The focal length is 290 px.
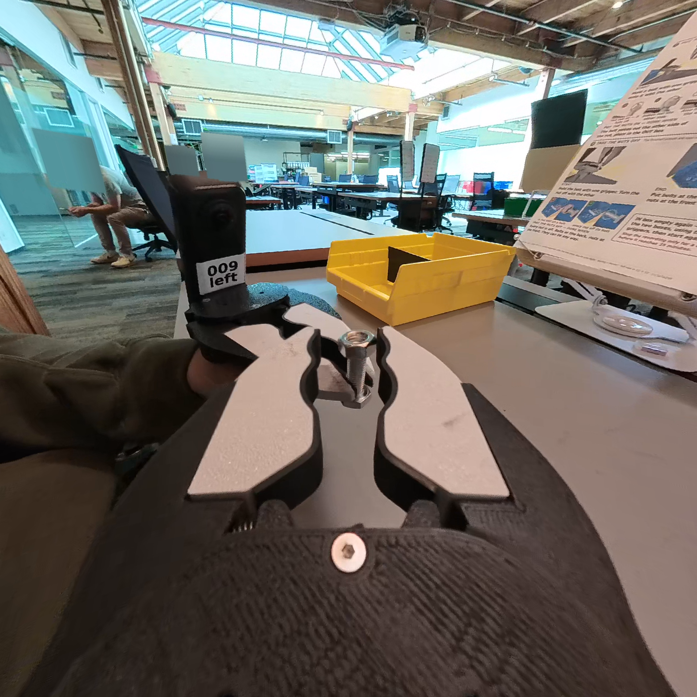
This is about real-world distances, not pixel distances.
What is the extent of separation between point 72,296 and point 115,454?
325.1 cm

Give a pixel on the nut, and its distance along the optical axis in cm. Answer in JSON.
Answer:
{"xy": [356, 340], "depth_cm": 13.9}

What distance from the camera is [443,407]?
85 millimetres

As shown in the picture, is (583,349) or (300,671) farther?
(583,349)

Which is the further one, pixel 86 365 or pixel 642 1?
pixel 642 1

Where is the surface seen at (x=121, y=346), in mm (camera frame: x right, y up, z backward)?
(-188, 2, -242)

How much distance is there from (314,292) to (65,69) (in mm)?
6992

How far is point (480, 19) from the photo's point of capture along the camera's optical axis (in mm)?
4621

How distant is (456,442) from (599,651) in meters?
0.04

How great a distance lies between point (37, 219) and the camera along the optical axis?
423.0 centimetres

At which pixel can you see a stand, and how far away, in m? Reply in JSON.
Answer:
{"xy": [622, 188], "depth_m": 0.403}

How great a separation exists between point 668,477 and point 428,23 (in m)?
6.37

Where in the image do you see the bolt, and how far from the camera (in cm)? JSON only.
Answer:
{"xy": [354, 367], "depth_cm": 14.3}

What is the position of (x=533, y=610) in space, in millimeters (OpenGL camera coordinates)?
(28, -39, -44)

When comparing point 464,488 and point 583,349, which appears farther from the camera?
point 583,349

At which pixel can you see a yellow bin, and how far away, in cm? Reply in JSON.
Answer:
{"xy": [415, 286], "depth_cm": 44.8}

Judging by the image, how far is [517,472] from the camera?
2.65 inches

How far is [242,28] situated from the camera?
4.91 meters

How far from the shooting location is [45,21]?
4.17 metres

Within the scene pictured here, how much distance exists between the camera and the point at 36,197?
400.0 cm

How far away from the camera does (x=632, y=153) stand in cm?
40.8
